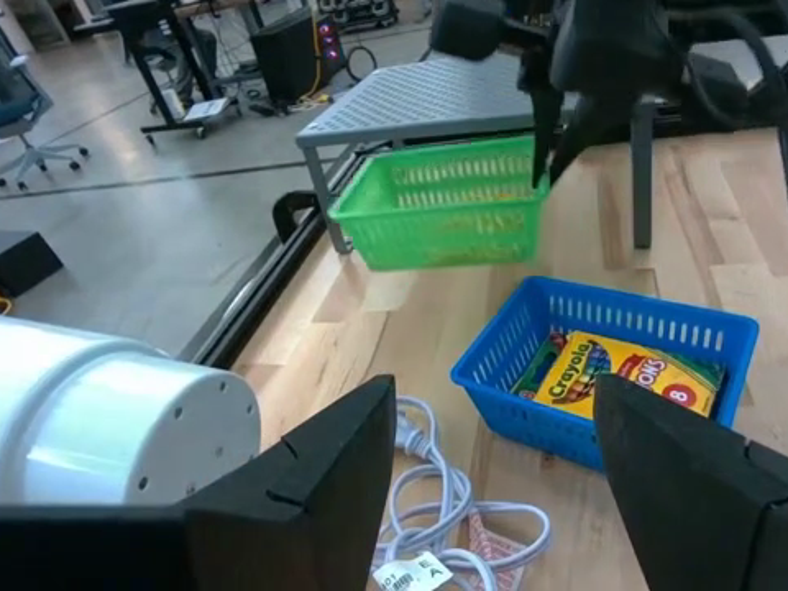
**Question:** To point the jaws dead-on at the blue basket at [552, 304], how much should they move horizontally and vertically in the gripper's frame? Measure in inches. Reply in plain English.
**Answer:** In the tool frame, pointing the fingers straight at the blue basket at [552, 304] calls for a shift of 2.5 inches right and 3.1 inches down.

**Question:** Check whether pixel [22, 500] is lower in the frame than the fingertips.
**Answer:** Yes.

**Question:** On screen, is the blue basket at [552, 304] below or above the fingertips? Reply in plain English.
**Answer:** In the camera image, the blue basket at [552, 304] is above the fingertips.

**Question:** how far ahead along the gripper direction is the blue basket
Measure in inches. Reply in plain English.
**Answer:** The axial distance from the jaws to the blue basket is 10.4 inches.

